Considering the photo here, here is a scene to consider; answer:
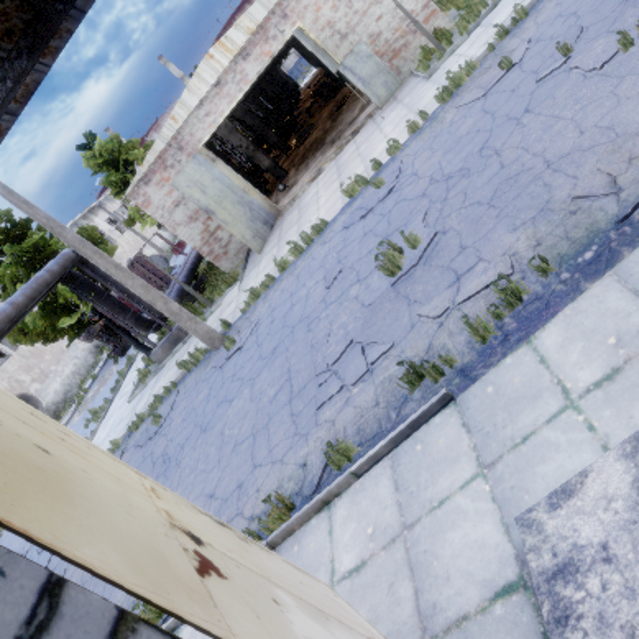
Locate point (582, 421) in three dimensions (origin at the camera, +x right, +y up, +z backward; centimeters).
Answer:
(212, -78, -441)

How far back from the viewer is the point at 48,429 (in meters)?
3.56

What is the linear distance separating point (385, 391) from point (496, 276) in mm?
2034

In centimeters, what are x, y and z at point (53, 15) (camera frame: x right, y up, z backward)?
(-114, 130, -208)

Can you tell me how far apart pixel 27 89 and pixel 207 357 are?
13.5m

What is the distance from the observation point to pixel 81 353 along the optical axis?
141 ft

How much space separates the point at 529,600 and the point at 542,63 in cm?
882

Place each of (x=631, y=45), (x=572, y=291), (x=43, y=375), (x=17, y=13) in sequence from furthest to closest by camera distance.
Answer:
(x=43, y=375) → (x=631, y=45) → (x=572, y=291) → (x=17, y=13)

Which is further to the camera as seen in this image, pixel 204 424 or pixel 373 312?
pixel 204 424

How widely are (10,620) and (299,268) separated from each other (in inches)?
485

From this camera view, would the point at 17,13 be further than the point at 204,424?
No

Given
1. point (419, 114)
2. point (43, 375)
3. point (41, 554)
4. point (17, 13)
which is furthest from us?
point (43, 375)

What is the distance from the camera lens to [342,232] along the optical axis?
12.6 m

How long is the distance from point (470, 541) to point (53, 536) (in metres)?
3.72

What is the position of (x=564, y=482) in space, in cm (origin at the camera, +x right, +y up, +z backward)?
(187, -120, -425)

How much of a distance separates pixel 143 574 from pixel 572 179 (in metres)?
6.34

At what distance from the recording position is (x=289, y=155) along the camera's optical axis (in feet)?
95.7

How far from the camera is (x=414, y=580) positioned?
489 centimetres

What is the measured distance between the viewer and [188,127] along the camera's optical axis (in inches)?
726

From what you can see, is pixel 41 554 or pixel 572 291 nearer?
pixel 572 291

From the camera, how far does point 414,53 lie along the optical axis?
1727 cm

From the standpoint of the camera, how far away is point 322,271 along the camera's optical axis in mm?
11957

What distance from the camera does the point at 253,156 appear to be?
79.9 ft
